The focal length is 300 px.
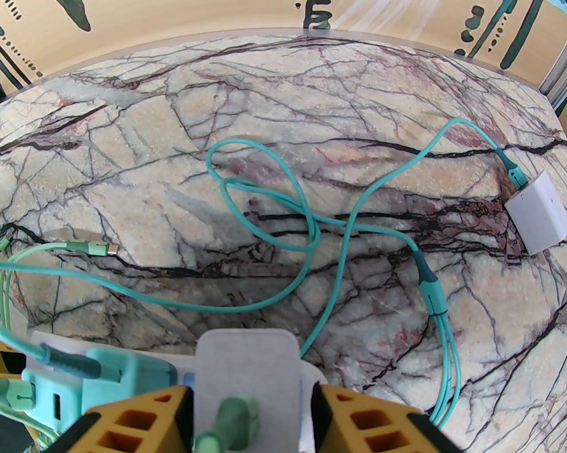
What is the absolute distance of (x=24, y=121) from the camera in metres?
0.254

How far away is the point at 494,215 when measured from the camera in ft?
0.566

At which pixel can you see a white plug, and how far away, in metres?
[248,367], 0.078 metres

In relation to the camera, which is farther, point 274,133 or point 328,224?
point 274,133

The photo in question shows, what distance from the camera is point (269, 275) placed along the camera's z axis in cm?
17.6

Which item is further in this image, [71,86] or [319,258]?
[71,86]

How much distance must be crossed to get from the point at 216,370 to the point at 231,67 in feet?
0.797

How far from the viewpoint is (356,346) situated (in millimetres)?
157

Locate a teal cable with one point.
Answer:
(310, 230)

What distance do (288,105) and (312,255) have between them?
0.391 feet

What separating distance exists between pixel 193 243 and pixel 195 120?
0.323 ft

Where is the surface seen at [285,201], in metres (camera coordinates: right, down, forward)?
(0.019, -0.017, 0.186)

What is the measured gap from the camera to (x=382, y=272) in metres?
0.170

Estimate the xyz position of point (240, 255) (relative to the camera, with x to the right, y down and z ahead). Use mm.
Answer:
(-9, 16, 181)

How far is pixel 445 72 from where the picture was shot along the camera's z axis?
0.221 m

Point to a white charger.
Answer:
[536, 216]

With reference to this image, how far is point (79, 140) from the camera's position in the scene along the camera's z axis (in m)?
0.227

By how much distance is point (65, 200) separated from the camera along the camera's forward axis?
20.7 centimetres

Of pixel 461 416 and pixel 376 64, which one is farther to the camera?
pixel 376 64

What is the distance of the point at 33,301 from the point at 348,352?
0.775ft
